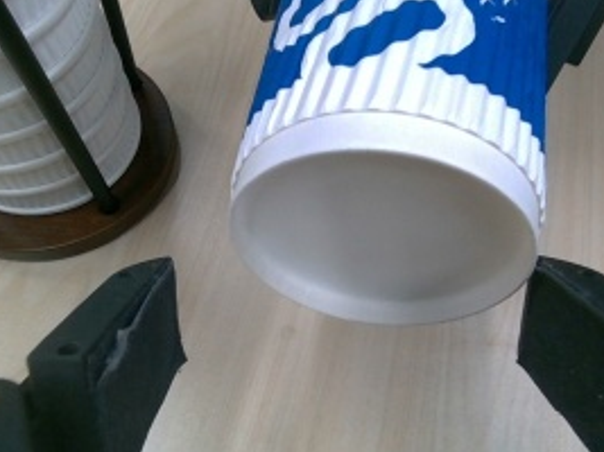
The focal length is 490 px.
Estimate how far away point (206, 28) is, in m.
0.261
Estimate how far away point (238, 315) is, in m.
0.195
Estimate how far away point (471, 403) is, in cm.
18.7
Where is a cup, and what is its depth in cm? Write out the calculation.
Location: (387, 197)
Endpoints: (241, 151), (544, 154)
Apparent size = sqrt((544 - 241)^2 + (154 - 151)^2) = 303 px
Real size ≈ 5.1 cm
Distance = focal length * real size / apparent size = 490 * 5.1 / 303 = 8.2 cm
